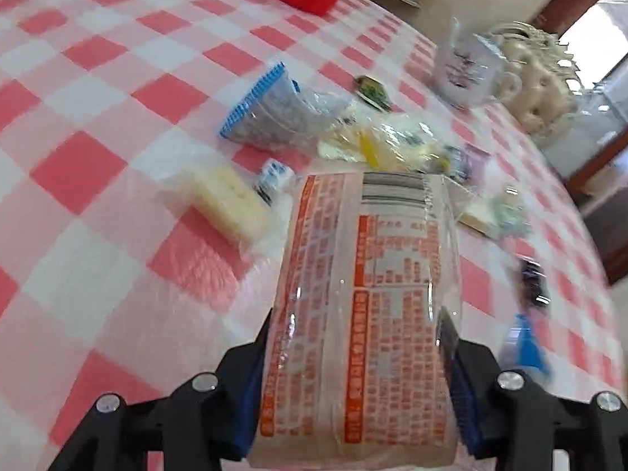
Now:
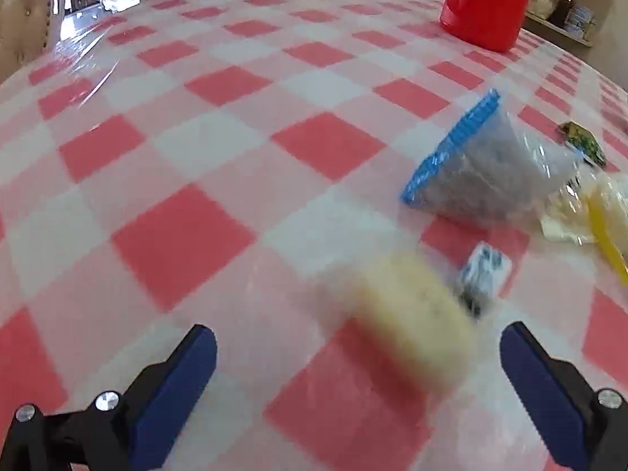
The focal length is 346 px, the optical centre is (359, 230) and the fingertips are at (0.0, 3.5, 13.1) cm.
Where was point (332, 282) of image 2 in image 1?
[176, 185]
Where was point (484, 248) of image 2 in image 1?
[272, 162]
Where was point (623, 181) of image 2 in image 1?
[395, 120]
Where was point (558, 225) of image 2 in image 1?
[334, 149]
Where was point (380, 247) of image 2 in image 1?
[205, 164]
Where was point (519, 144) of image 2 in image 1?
[298, 96]
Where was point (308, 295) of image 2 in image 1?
[161, 193]
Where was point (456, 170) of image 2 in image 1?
[256, 114]
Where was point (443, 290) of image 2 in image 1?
[243, 185]
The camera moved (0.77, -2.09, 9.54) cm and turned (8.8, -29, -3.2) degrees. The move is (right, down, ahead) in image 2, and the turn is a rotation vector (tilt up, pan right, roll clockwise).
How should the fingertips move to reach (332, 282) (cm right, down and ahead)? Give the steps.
Match in image 1: (176, 185)
Lens distortion: too large to triangulate
Depth by eye ≈ 15.3 cm
Right of the camera = (x − centre x) × depth ÷ focal length = (332 − 359) × 15.3 ÷ 346 = -1.2 cm
Down from the camera = (y − centre y) × depth ÷ focal length = (282 − 230) × 15.3 ÷ 346 = 2.3 cm
Offset = (right, down, depth) − fingertips = (-1.2, 2.3, 15.3) − (0.0, 3.5, 13.1) = (-1.2, -1.2, 2.2) cm
Between the fingers? no
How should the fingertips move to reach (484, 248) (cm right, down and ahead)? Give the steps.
Match in image 1: (272, 162)
Lens distortion: too large to triangulate
Depth by eye ≈ 16.5 cm
Right of the camera ≈ 6.3 cm
Down from the camera ≈ 0.9 cm
Offset = (right, down, depth) − fingertips = (6.3, 0.9, 16.5) − (0.0, 3.5, 13.1) = (6.3, -2.6, 3.4) cm
Between the fingers? no
